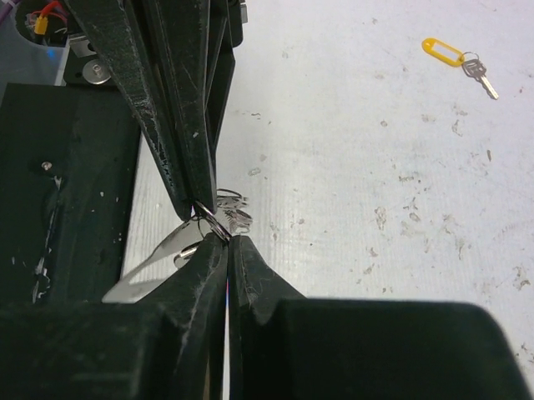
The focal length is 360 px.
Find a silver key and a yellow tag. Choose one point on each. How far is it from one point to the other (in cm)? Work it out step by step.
Silver key: at (474, 68), depth ≈ 39.9 cm
Yellow tag: at (435, 46), depth ≈ 40.7 cm
Gap in the image plane ≈ 4.9 cm
Depth gap = 40.7 − 39.9 = 0.8 cm
Straight-line distance = √(gap in the image plane² + depth gap²) = √(4.9² + 0.8²) = 5.0 cm
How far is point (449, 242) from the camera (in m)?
0.33
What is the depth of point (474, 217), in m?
0.34
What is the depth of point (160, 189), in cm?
32.9
